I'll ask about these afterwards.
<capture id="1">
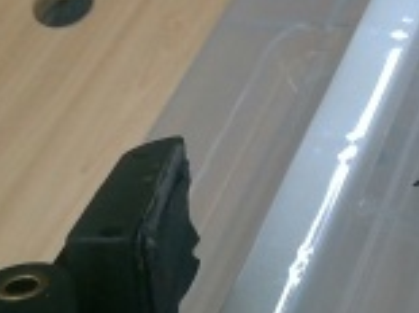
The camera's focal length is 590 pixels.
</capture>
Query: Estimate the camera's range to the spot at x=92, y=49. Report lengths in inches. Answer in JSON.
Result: {"result_in": 18.3}
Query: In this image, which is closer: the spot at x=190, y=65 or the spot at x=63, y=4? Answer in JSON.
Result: {"result": "spot at x=190, y=65"}
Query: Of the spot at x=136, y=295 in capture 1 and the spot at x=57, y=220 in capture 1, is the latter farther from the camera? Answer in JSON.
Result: {"result": true}
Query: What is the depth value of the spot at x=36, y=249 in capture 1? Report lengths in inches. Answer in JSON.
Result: {"result_in": 15.4}
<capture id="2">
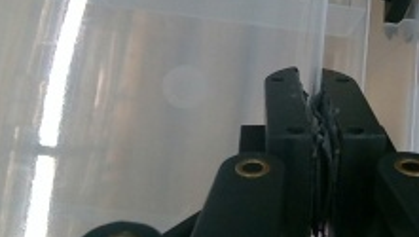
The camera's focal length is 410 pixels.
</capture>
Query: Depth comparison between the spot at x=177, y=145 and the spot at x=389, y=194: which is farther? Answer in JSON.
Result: {"result": "spot at x=177, y=145"}
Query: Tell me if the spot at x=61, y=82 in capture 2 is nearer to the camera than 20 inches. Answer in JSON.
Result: {"result": true}
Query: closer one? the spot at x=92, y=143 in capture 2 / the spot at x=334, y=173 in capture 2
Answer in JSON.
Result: {"result": "spot at x=334, y=173 in capture 2"}
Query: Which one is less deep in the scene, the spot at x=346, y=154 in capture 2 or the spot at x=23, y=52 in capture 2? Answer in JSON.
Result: {"result": "spot at x=346, y=154 in capture 2"}
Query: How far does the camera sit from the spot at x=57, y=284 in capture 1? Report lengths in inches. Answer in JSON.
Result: {"result_in": 3.0}
